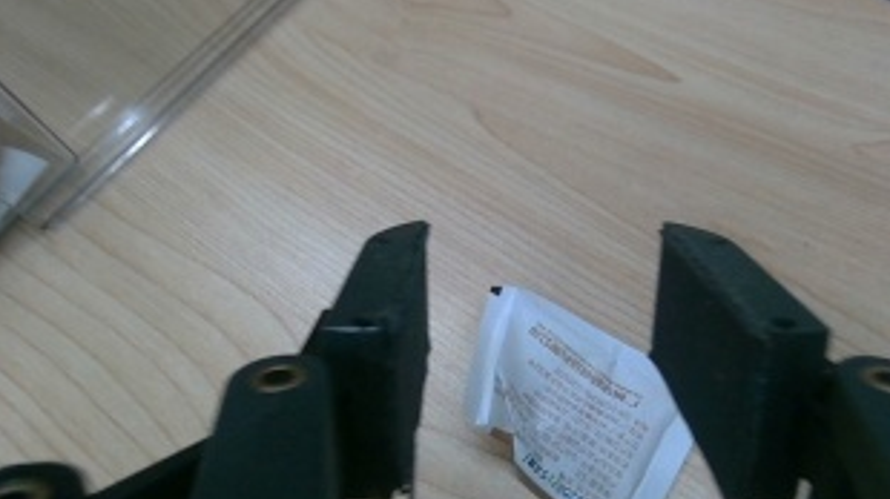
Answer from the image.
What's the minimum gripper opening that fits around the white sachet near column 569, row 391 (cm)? 4.5 cm
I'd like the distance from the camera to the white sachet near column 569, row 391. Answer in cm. 16.7 cm
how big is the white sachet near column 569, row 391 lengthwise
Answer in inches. 2.5 in
